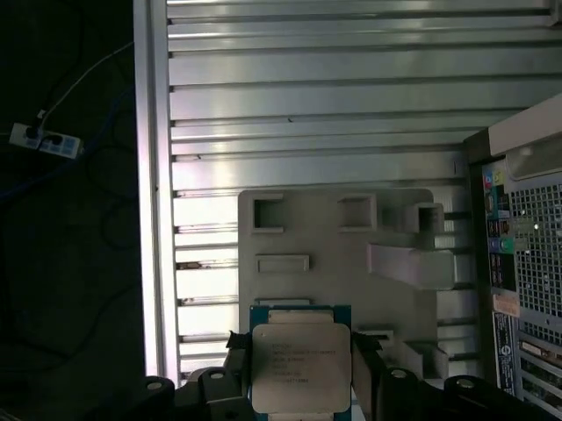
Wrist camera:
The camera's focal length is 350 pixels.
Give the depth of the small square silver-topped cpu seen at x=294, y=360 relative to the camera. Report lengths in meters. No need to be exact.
0.15 meters.
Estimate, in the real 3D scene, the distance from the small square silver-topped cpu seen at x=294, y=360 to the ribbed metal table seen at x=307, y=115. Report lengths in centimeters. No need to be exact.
It comes to 30 centimeters.
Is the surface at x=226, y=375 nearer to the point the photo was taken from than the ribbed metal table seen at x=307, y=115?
yes
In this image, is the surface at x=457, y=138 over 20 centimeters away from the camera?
yes
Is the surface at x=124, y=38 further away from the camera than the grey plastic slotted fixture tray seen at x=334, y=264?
yes
